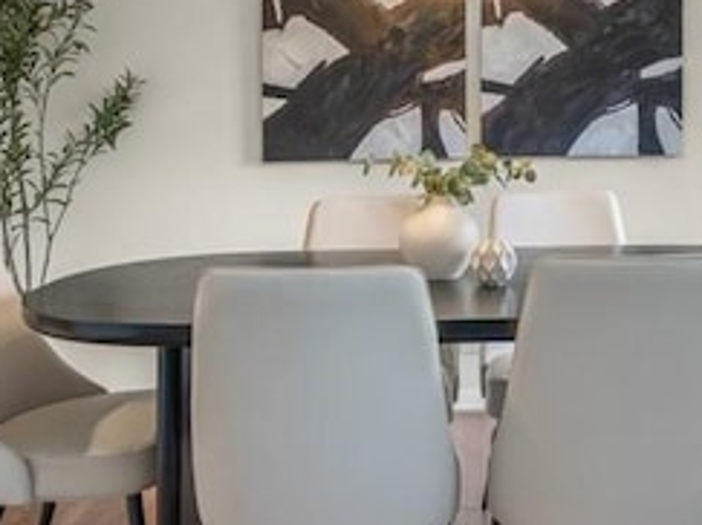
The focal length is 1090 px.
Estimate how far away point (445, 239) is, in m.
2.633
